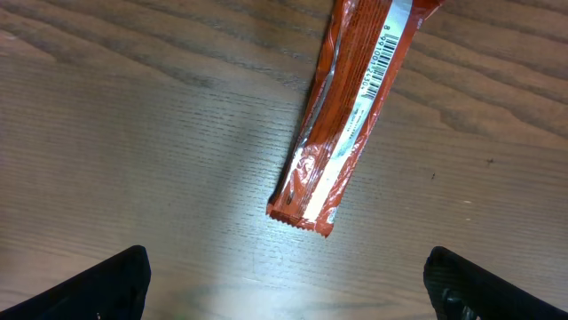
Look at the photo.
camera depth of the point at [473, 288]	7.2 cm.
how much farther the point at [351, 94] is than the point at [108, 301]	7.1 cm.
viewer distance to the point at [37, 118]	19.5 cm.
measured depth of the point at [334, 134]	16.2 cm.
